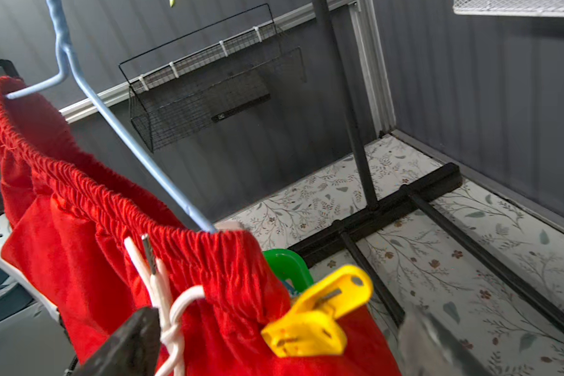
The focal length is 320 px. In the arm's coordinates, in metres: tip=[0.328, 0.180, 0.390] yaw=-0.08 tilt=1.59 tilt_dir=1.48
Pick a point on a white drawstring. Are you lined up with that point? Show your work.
White drawstring: at (170, 329)
Where the gripper would land if lowered vertically: below the image
Gap right in the image: about -0.076 m
Gap up in the image: about 0.046 m
Image right, in the arm's axes = (cos(yaw), sin(yaw)) = (cos(-0.08), sin(-0.08)) = (0.997, -0.080)
Image up, in the arm's axes = (-sin(yaw), cos(yaw)) = (0.080, 0.997)
Move = gap right * image right + gap up * image up = -0.076 * (0.997, -0.080) + 0.046 * (0.080, 0.997) = (-0.072, 0.052) m
Target = tip + move = (0.328, 0.180) + (-0.072, 0.052) = (0.256, 0.232) m
Distance to move = sqrt((-0.072)^2 + 0.052^2) = 0.089 m
Lined up (within 0.02 m)? 0.089 >= 0.02, so no
